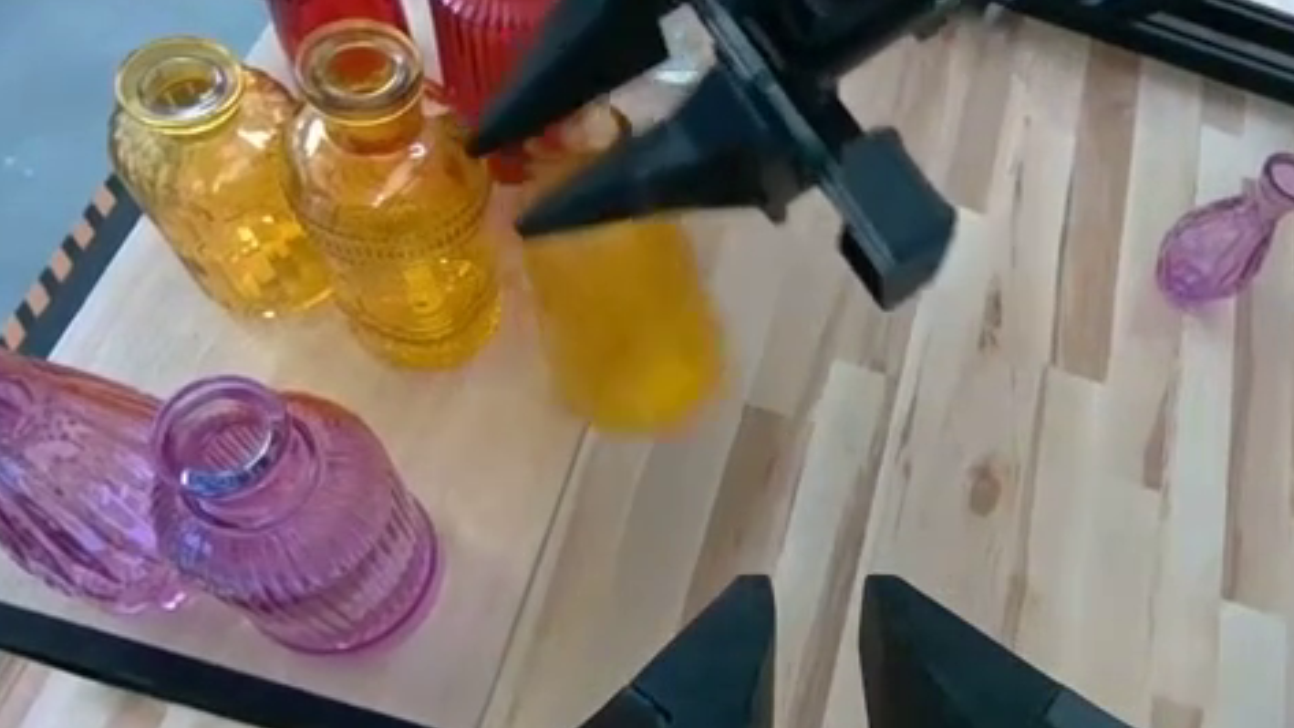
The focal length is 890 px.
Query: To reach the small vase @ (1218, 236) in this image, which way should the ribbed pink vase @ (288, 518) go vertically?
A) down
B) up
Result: B
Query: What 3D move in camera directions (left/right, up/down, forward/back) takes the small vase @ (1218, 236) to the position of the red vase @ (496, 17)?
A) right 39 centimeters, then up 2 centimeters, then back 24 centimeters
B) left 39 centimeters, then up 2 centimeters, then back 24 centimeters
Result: B
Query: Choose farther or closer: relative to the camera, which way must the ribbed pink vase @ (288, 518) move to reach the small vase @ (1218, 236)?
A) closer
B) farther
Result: B
